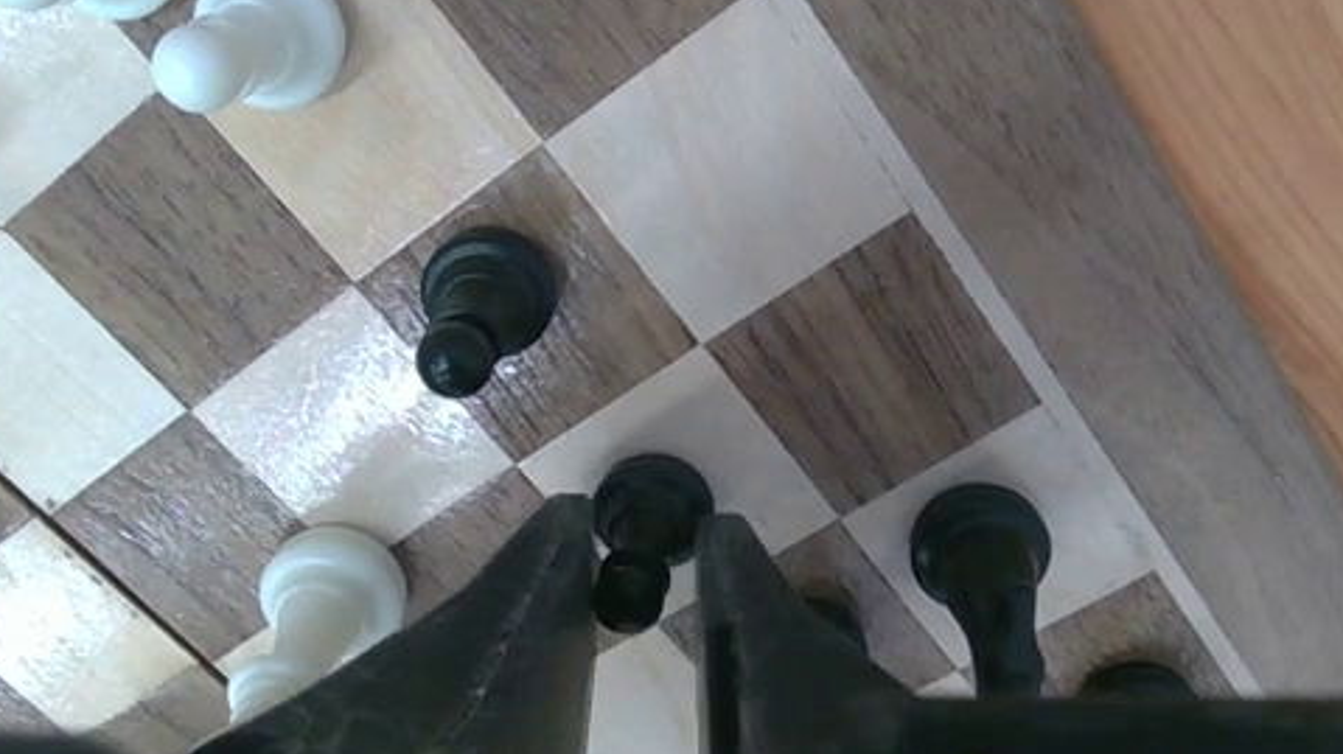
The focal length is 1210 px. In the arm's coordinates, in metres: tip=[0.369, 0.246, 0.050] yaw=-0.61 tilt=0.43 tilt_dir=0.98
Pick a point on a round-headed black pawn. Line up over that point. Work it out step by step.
Round-headed black pawn: pixel (649, 505)
Going straight down, the gripper lands at: (641, 525)
Gap right in the image: about 0.001 m
Gap up in the image: about 0.002 m
Image right, in the arm's axes = (cos(yaw), sin(yaw)) = (cos(-0.61), sin(-0.61)) = (0.820, -0.573)
Image up, in the arm's axes = (-sin(yaw), cos(yaw)) = (0.573, 0.820)
Move = gap right * image right + gap up * image up = 0.001 * (0.820, -0.573) + 0.002 * (0.573, 0.820) = (0.002, 0.001) m
New position = tip + move = (0.369, 0.246) + (0.002, 0.001) = (0.371, 0.247) m
Distance to move = sqrt(0.002^2 + 0.001^2) = 0.002 m
Lined up before the move (within 0.02 m)? 0.002 < 0.02, so yes
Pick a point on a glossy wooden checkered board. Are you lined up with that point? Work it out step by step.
Glossy wooden checkered board: pixel (1069, 248)
Going straight down, the gripper lands at: (641, 525)
Gap right in the image: about 0.051 m
Gap up in the image: about 0.034 m
Image right, in the arm's axes = (cos(yaw), sin(yaw)) = (cos(-0.61), sin(-0.61)) = (0.820, -0.573)
Image up, in the arm's axes = (-sin(yaw), cos(yaw)) = (0.573, 0.820)
Move = gap right * image right + gap up * image up = 0.051 * (0.820, -0.573) + 0.034 * (0.573, 0.820) = (0.061, -0.001) m
New position = tip + move = (0.369, 0.246) + (0.061, -0.001) = (0.430, 0.245) m
Distance to move = sqrt(0.061^2 + (-0.001)^2) = 0.061 m
Lined up (within 0.02 m)? 0.061 >= 0.02, so no
